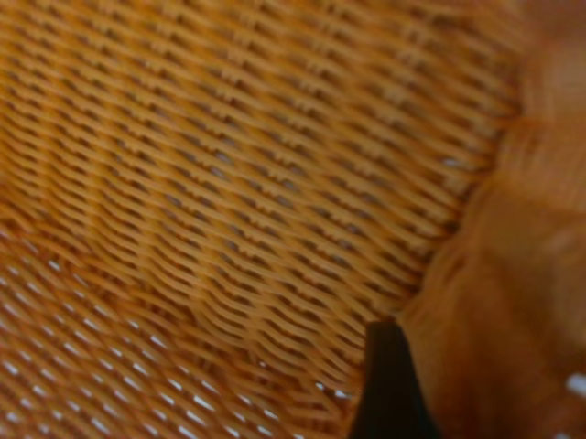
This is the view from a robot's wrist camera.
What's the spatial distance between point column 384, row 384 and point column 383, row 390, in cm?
~0.2 centimeters
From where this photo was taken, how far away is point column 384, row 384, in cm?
~9.8 centimeters
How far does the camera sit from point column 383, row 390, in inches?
~3.8 inches
